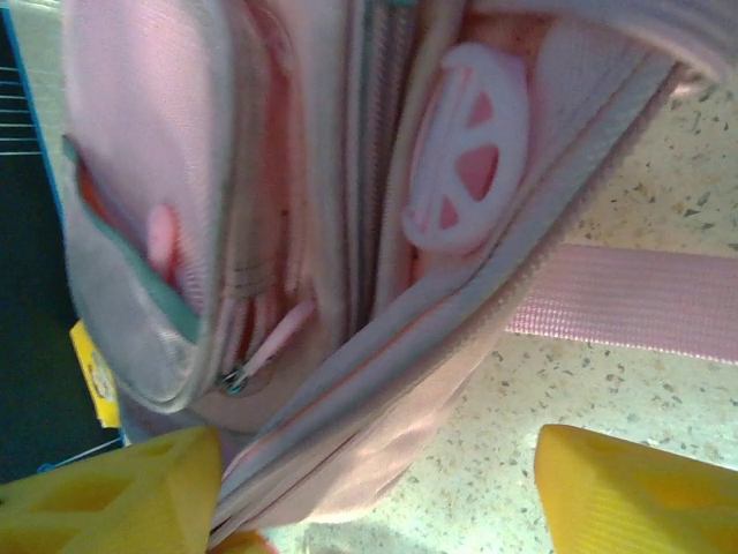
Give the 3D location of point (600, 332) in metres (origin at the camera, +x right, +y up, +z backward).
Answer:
(0.067, -0.015, -0.131)

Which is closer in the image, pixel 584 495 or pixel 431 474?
pixel 584 495

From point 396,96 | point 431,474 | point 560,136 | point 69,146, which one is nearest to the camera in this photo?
point 560,136

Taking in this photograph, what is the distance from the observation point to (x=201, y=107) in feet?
0.399

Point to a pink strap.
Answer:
[624, 302]

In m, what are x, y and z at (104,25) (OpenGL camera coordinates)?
(-0.102, 0.098, -0.171)

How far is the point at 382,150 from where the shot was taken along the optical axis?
3.75 inches

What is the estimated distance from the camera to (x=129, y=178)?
0.586ft

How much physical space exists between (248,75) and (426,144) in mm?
56

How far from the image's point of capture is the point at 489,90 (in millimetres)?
69

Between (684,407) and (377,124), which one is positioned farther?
(684,407)

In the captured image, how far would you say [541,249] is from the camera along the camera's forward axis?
65 mm

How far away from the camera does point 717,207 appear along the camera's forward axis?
0.361 ft

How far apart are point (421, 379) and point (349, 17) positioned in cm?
6.9

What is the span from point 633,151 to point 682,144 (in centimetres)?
1.1

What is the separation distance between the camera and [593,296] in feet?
0.426

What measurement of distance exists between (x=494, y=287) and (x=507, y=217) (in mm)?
11

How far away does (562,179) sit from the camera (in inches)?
2.41
